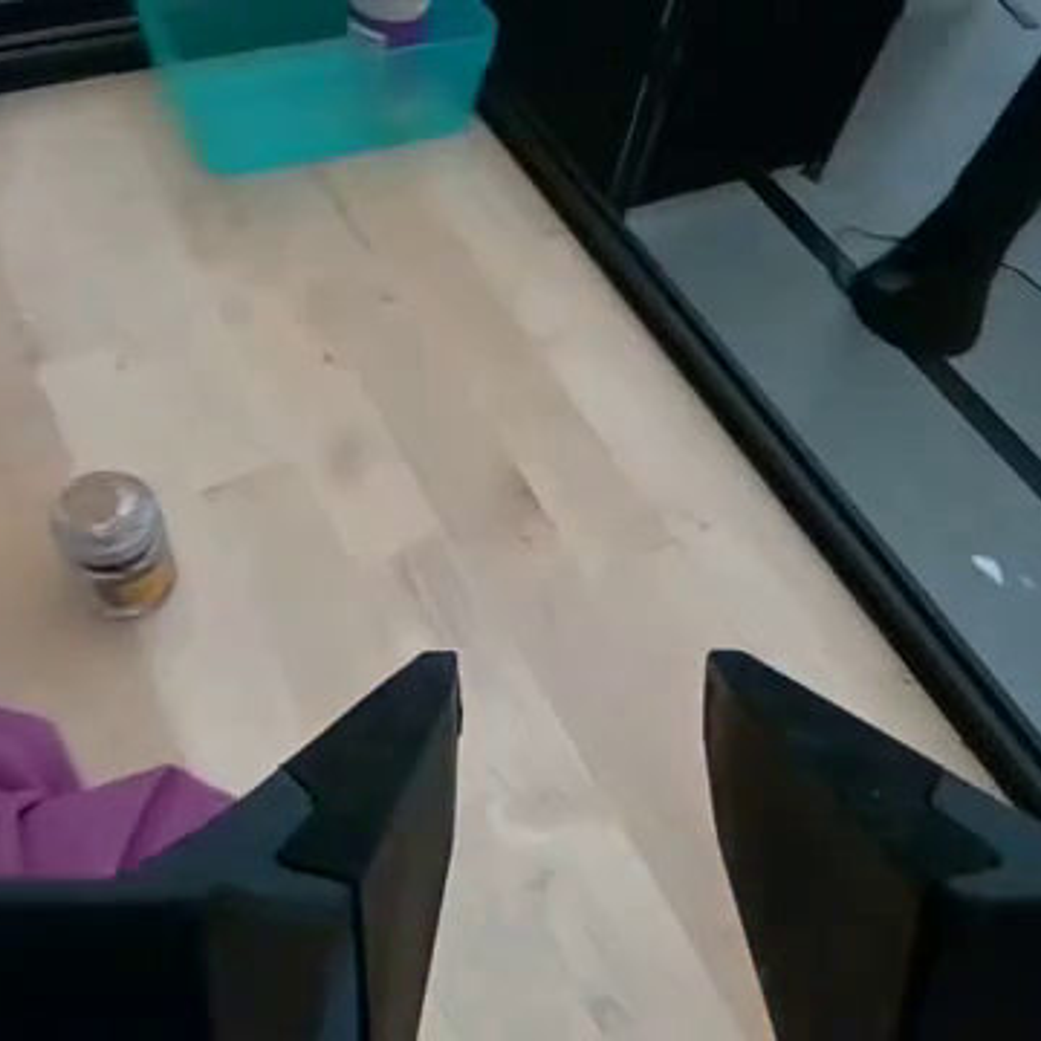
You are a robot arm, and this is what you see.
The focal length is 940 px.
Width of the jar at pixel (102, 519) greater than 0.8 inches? Yes
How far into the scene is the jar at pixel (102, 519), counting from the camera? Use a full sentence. The depth of the jar at pixel (102, 519) is 13.5 inches.
